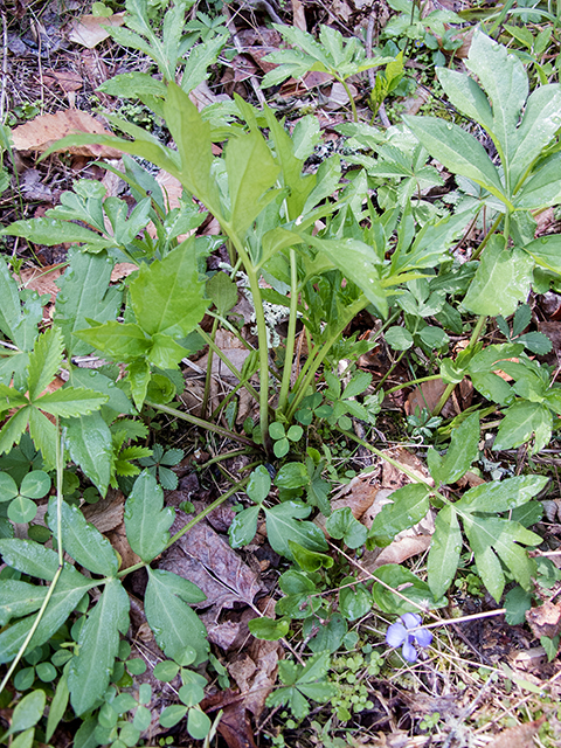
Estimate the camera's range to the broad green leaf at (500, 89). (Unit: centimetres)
Roughly 40.7 cm
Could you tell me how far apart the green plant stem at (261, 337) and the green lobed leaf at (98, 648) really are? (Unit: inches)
Roughly 8.5 in
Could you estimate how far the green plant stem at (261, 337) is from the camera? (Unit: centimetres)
Roughly 41.3 cm
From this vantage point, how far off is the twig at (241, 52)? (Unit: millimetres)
Roughly 704 mm
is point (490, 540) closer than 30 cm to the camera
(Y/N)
N
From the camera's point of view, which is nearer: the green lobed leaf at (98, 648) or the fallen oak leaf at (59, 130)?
The green lobed leaf
